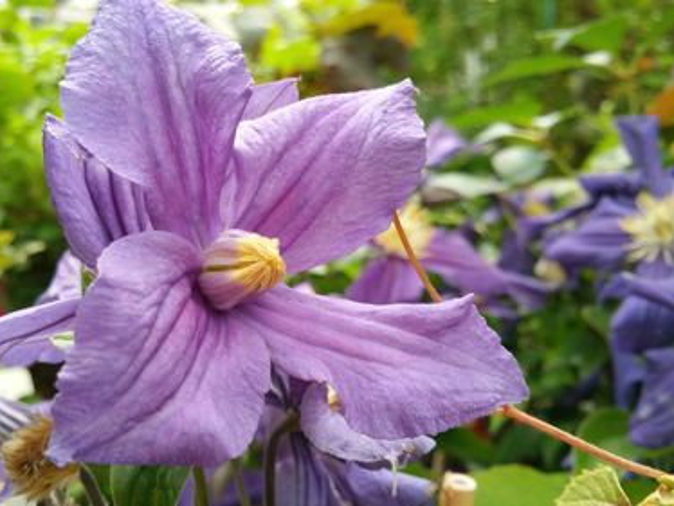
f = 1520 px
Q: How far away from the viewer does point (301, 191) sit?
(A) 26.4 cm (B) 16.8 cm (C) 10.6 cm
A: (A)
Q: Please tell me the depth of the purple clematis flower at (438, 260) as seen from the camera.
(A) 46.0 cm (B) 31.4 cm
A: (A)
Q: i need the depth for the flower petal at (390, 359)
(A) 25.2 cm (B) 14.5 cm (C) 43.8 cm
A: (A)
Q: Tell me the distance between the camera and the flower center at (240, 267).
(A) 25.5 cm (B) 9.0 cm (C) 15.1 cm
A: (A)
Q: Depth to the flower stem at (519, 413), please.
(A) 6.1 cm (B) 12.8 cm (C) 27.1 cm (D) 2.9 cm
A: (C)
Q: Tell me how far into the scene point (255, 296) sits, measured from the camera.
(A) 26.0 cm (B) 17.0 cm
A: (A)
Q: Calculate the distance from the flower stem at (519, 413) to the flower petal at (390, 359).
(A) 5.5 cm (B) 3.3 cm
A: (B)
